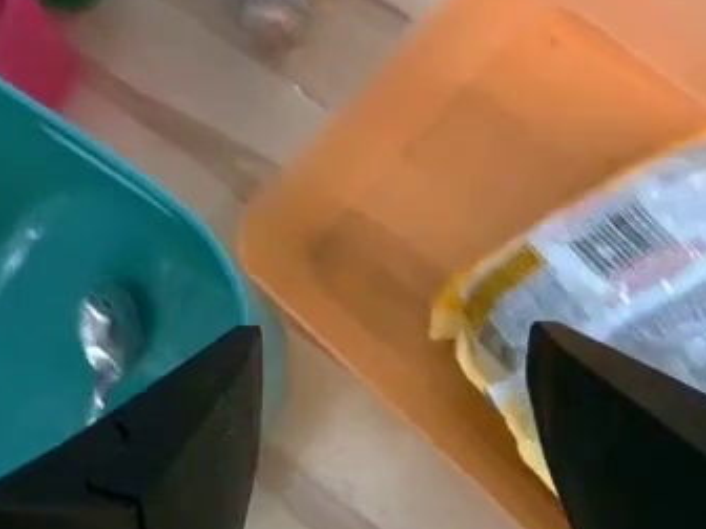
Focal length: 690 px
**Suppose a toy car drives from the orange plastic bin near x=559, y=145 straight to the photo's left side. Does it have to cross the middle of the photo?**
Yes

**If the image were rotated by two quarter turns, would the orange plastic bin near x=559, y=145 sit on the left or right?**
Left

